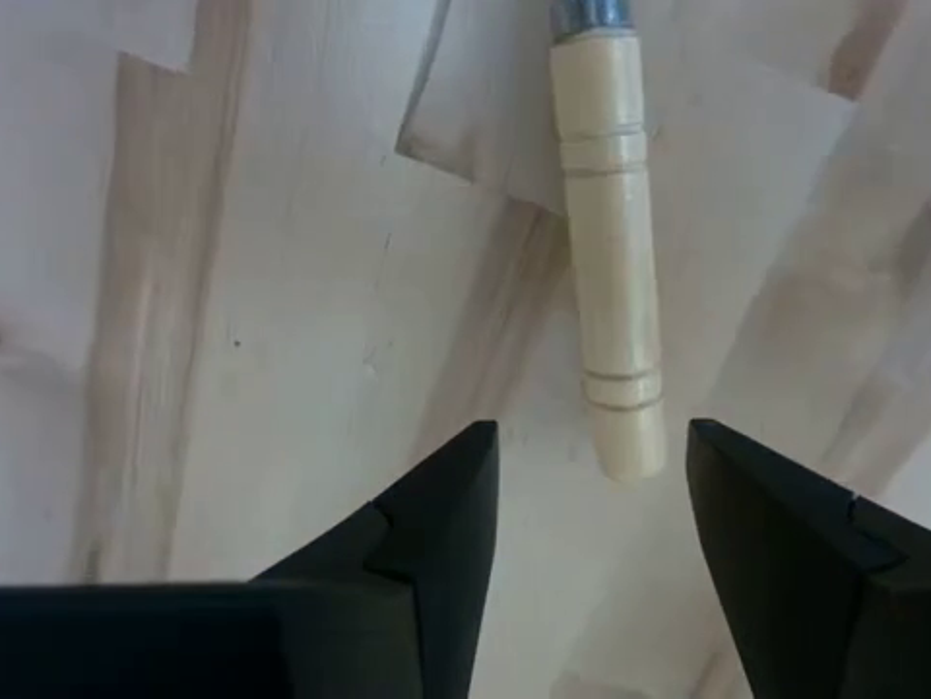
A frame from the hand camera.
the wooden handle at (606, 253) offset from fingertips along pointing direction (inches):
1
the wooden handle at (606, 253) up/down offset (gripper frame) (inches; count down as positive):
-1
